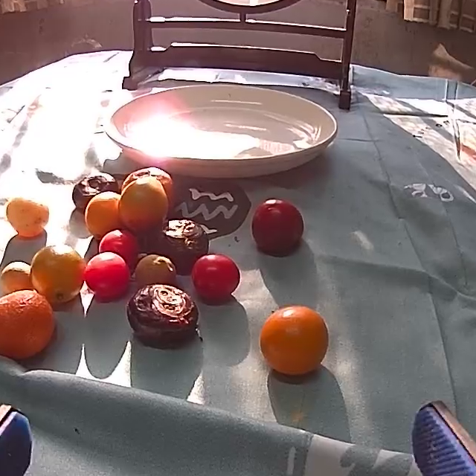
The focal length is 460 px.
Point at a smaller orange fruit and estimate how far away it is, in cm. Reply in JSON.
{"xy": [294, 338], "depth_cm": 24.1}
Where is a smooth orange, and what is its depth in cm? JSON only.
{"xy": [59, 267], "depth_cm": 28.4}
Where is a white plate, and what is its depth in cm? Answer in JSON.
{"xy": [224, 129], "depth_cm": 52.7}
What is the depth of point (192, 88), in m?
0.578
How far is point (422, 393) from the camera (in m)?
0.235
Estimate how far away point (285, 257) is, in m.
0.341
